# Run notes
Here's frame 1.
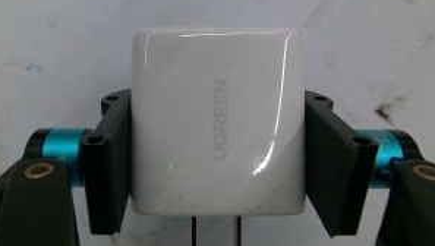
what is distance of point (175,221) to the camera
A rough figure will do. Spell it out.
thirteen centimetres

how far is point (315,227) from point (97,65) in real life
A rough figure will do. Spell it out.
eleven centimetres

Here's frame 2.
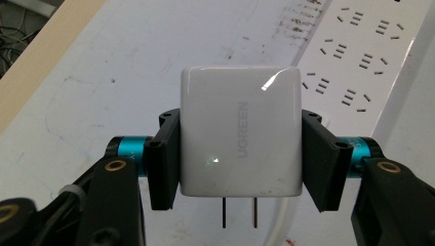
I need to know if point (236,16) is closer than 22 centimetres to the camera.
no

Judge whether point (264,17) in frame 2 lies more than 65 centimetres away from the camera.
no

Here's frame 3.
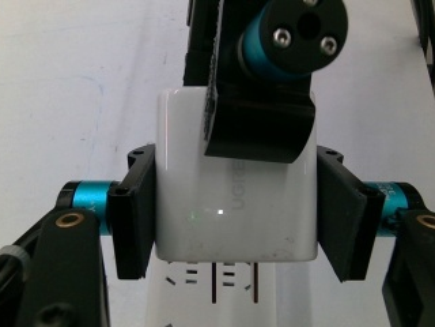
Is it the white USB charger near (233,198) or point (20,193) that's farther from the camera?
point (20,193)

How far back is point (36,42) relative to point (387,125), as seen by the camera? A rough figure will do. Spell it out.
ten centimetres

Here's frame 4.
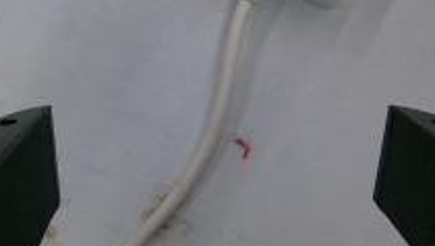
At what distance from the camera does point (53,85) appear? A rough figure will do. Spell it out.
twenty-three centimetres

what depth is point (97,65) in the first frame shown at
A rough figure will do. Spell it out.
thirteen centimetres

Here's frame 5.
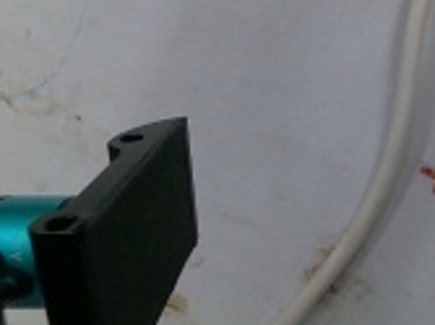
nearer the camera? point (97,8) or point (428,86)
point (428,86)

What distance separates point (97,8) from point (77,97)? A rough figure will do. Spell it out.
four centimetres

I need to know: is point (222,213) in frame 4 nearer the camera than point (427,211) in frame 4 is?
no

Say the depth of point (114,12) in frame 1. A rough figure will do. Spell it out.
fourteen centimetres

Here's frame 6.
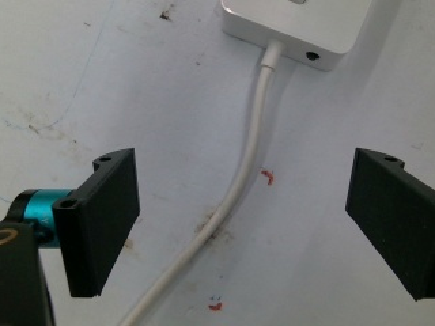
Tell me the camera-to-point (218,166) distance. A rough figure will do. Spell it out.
twenty-one centimetres

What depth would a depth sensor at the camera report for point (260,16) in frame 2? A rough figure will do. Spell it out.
twenty-eight centimetres

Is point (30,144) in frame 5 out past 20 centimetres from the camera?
yes

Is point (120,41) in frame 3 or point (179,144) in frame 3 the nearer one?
point (179,144) in frame 3

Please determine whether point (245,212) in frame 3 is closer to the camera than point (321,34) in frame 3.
no

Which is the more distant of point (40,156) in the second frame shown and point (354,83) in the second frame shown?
point (40,156) in the second frame shown

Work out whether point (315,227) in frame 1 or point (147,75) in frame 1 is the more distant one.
point (315,227) in frame 1

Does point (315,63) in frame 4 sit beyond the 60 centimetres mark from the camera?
no

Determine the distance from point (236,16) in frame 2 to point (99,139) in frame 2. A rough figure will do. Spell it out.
twenty-three centimetres

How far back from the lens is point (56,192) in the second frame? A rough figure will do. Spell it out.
twenty-five centimetres

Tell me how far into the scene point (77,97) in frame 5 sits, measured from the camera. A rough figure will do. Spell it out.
twenty-four centimetres

